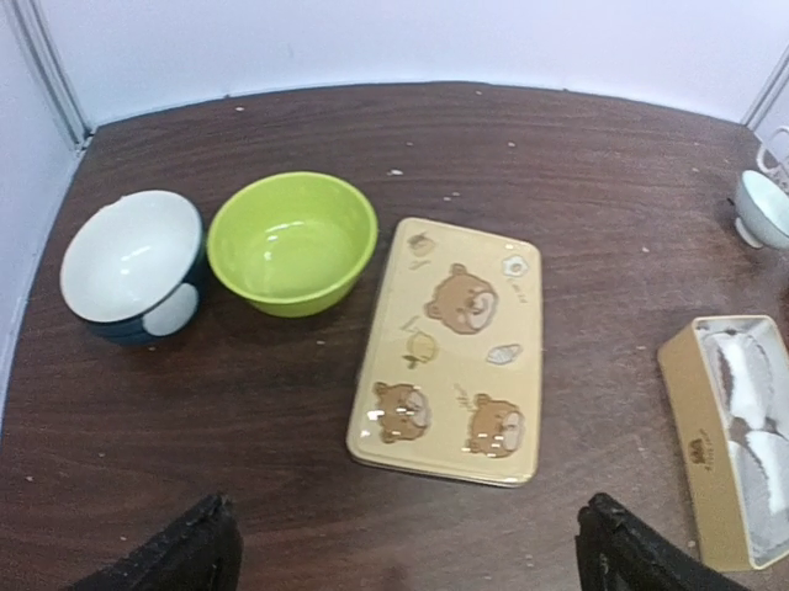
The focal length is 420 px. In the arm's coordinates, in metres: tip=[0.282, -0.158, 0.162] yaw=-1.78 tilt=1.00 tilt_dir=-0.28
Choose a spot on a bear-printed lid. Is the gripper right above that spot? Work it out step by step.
Bear-printed lid: pixel (448, 394)
Going straight down, the gripper lands at: (384, 536)
Offset right in the image ≈ 0.037 m
Offset up in the image ≈ 0.088 m
Image right, in the arm's axes = (cos(yaw), sin(yaw)) = (cos(-1.78), sin(-1.78)) = (-0.208, -0.978)
Image up, in the arm's axes = (-sin(yaw), cos(yaw)) = (0.978, -0.208)
Move = offset right × image right + offset up × image up = 0.037 × (-0.208, -0.978) + 0.088 × (0.978, -0.208) = (0.078, -0.054) m
Target = tip + move = (0.282, -0.158) + (0.078, -0.054) = (0.360, -0.212) m
Distance to move = √(0.078² + (-0.054)²) = 0.095 m
Lined up (within 0.02 m)? 0.095 ≥ 0.02, so no
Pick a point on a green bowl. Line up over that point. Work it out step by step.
Green bowl: pixel (291, 239)
Going straight down, the gripper lands at: (384, 536)
Offset right in the image ≈ -0.078 m
Offset up in the image ≈ 0.203 m
Image right, in the arm's axes = (cos(yaw), sin(yaw)) = (cos(-1.78), sin(-1.78)) = (-0.208, -0.978)
Image up, in the arm's axes = (-sin(yaw), cos(yaw)) = (0.978, -0.208)
Move = offset right × image right + offset up × image up = -0.078 × (-0.208, -0.978) + 0.203 × (0.978, -0.208) = (0.215, 0.034) m
Target = tip + move = (0.282, -0.158) + (0.215, 0.034) = (0.497, -0.124) m
Distance to move = √(0.215² + 0.034²) = 0.218 m
Lined up before the move (within 0.02 m)? 0.218 ≥ 0.02, so no
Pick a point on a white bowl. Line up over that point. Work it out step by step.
White bowl: pixel (130, 261)
Going straight down, the gripper lands at: (384, 536)
Offset right in the image ≈ -0.202 m
Offset up in the image ≈ 0.168 m
Image right, in the arm's axes = (cos(yaw), sin(yaw)) = (cos(-1.78), sin(-1.78)) = (-0.208, -0.978)
Image up, in the arm's axes = (-sin(yaw), cos(yaw)) = (0.978, -0.208)
Move = offset right × image right + offset up × image up = -0.202 × (-0.208, -0.978) + 0.168 × (0.978, -0.208) = (0.206, 0.163) m
Target = tip + move = (0.282, -0.158) + (0.206, 0.163) = (0.488, 0.005) m
Distance to move = √(0.206² + 0.163²) = 0.263 m
Lined up before the move (within 0.02 m)? 0.263 ≥ 0.02, so no
